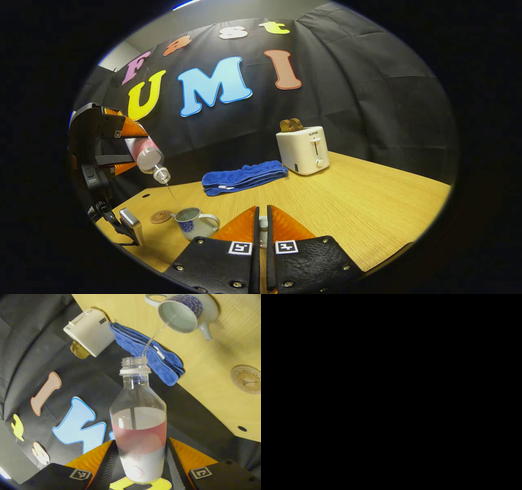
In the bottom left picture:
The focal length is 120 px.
- Pixel (200, 408) or pixel (79, 329), farther from camera?
= pixel (200, 408)
- Pixel (110, 351) or pixel (202, 373), farther from camera?
= pixel (110, 351)
- Pixel (176, 467) or pixel (115, 454), farther from camera?
= pixel (115, 454)
- Guess how far pixel (232, 363) is from the lens. (in meters)
= 0.192
